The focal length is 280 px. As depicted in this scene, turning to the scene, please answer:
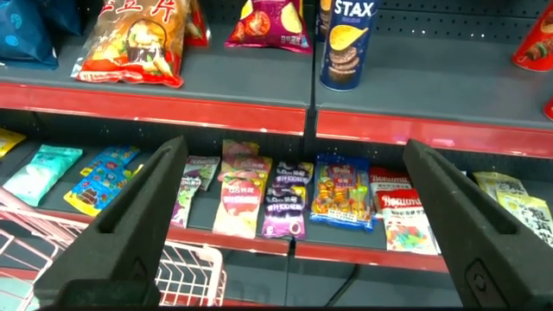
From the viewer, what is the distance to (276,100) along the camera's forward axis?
0.422 m

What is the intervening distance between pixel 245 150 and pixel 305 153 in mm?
186

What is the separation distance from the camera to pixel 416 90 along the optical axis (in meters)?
0.466

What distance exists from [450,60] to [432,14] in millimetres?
120

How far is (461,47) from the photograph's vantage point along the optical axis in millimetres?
594

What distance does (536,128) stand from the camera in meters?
0.400

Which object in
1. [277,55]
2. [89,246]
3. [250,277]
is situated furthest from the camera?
[250,277]

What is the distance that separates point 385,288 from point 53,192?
3.728 ft

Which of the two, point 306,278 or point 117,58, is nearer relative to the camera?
point 117,58

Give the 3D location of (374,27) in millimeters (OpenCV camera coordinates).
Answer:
(209, -287, 613)

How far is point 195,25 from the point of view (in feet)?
1.797

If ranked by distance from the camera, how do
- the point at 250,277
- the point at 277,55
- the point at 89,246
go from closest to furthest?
the point at 89,246, the point at 277,55, the point at 250,277

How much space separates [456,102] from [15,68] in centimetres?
73.5

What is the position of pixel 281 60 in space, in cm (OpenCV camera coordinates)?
(0.6, -18.2, 52.3)

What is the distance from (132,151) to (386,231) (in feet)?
2.537

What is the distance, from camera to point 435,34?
615 mm

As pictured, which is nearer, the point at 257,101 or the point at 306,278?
the point at 257,101

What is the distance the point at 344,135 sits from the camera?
42.5cm

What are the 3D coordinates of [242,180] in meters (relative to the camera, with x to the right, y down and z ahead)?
(-0.098, 0.056, 0.790)

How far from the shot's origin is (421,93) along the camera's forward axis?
0.456 meters

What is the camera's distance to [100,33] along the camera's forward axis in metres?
0.454

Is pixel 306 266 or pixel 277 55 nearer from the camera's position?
pixel 277 55

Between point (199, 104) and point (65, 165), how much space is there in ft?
2.238
